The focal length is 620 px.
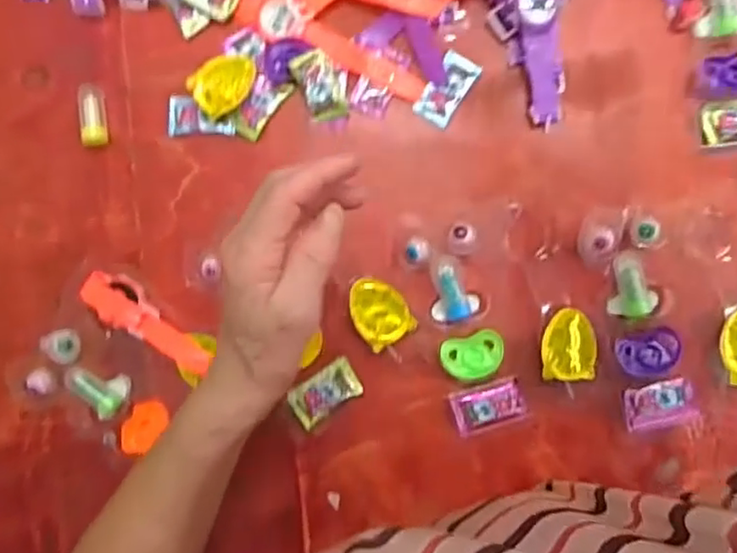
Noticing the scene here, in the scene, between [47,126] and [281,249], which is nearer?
[281,249]

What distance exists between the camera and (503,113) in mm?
482

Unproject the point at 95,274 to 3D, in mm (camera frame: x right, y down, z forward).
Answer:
(-212, -2, 472)

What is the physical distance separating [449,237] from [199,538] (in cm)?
26.6

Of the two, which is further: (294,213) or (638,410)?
(638,410)

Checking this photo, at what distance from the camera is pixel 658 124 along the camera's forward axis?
1.574ft

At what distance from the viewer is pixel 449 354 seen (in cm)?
46.7

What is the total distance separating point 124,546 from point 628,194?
1.366 ft

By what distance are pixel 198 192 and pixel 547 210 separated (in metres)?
0.28

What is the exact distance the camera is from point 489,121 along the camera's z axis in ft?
1.58

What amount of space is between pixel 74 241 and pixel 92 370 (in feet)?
0.34

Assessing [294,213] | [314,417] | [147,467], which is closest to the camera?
[294,213]

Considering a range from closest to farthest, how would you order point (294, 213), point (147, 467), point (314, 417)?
point (294, 213), point (147, 467), point (314, 417)

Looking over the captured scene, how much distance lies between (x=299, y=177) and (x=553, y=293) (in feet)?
0.83

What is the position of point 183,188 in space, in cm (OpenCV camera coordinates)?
(-14.9, -7.1, 49.3)

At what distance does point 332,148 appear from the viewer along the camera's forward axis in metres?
0.48

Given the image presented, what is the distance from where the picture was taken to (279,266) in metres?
0.30

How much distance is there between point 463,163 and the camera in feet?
1.58

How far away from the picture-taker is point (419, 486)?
47.8 cm

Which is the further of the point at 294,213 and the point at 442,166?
the point at 442,166

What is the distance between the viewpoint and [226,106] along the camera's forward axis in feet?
1.56

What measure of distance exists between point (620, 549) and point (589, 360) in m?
0.21

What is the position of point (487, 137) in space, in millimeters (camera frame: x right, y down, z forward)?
(93, -108, 483)
